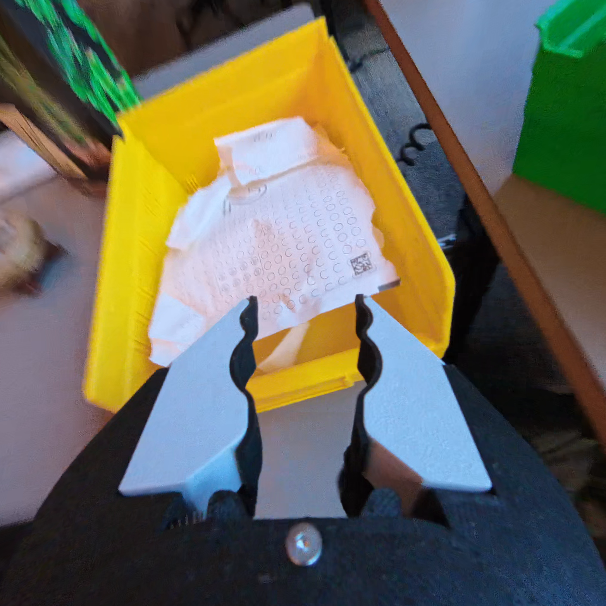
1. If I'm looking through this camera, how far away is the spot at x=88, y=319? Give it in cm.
I'd say 36 cm.
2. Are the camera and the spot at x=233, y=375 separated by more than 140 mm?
No
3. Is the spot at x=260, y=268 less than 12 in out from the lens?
Yes
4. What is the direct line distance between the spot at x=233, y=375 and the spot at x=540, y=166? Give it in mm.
Around 271 mm.
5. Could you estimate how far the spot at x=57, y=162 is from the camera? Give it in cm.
Estimated at 43 cm.
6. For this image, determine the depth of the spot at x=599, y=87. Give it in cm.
Approximately 18 cm.
